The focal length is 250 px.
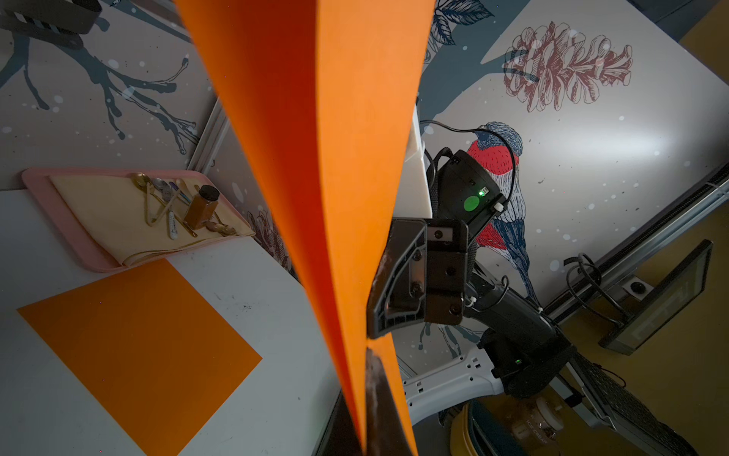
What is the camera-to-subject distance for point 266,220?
0.821 meters

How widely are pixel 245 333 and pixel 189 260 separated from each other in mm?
206

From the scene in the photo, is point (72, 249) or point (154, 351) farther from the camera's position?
point (72, 249)

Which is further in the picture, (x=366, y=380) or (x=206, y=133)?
(x=206, y=133)

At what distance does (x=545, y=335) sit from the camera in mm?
330

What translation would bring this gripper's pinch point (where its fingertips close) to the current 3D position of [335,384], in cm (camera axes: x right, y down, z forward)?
(-6.4, 30.2, 50.1)

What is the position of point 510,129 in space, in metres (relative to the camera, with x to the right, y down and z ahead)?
(0.342, -0.202, 0.593)

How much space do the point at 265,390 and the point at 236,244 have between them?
373 mm

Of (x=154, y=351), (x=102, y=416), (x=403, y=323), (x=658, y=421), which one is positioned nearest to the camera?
(x=403, y=323)

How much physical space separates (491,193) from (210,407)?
1.681ft

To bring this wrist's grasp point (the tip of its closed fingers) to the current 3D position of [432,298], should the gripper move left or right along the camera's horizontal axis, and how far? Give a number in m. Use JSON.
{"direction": "right", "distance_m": 0.048}

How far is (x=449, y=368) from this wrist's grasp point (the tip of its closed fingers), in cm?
43.3

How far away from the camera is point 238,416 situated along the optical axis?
1.419ft

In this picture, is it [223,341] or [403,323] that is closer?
[403,323]

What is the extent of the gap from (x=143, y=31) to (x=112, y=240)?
0.399 metres

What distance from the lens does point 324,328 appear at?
0.062 meters

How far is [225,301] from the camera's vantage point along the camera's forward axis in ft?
1.875

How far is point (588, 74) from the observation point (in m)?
0.533

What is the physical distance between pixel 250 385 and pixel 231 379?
38 millimetres

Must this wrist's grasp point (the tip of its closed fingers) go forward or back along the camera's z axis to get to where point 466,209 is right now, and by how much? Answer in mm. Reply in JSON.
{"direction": "forward", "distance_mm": 146}

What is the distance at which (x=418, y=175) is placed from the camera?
0.537ft

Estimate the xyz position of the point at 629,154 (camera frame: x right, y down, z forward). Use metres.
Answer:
(0.568, -0.136, 0.544)

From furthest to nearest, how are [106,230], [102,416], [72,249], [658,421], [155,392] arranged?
[658,421], [106,230], [72,249], [155,392], [102,416]

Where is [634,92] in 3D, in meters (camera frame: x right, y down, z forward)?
(0.552, -0.248, 0.519)

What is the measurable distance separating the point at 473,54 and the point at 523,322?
54.3 centimetres

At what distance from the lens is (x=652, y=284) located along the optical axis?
0.572 metres

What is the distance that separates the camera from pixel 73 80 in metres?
0.481
